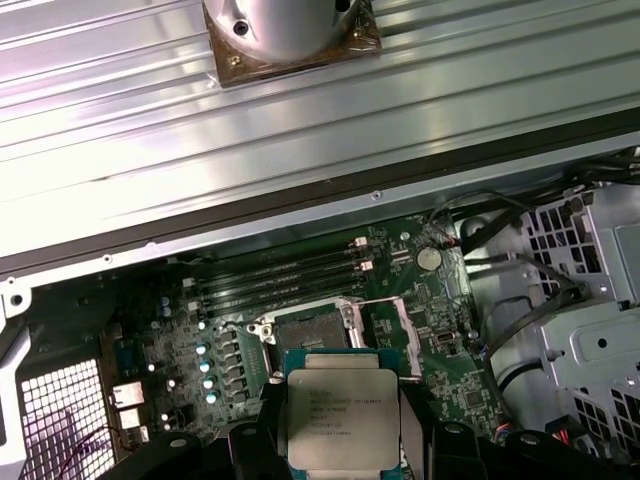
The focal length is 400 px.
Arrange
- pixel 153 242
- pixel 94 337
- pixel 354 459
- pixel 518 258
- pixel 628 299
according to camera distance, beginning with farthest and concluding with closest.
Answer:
pixel 518 258, pixel 94 337, pixel 628 299, pixel 153 242, pixel 354 459

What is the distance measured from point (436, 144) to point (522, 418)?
252 millimetres

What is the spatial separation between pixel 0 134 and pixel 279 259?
0.297 meters

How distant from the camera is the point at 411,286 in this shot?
339mm

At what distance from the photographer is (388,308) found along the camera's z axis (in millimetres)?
338

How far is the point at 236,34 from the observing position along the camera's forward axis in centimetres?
34.9

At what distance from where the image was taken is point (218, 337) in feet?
1.107

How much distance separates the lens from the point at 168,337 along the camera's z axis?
339 mm

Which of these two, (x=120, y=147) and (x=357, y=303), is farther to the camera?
(x=120, y=147)

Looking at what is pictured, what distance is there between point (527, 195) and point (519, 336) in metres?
0.123

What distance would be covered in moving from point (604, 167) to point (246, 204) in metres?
0.240

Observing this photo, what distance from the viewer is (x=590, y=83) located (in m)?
0.360

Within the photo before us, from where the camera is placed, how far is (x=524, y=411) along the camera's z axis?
0.338 meters

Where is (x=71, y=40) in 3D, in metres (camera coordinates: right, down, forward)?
(-0.241, -0.199, 0.380)

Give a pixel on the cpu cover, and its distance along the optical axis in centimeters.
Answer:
(392,322), 33.7 centimeters

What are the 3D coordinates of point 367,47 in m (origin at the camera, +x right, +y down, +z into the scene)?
(0.044, -0.182, 0.363)

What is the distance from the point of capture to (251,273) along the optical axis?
0.342 metres

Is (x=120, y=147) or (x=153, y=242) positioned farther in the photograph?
(x=120, y=147)
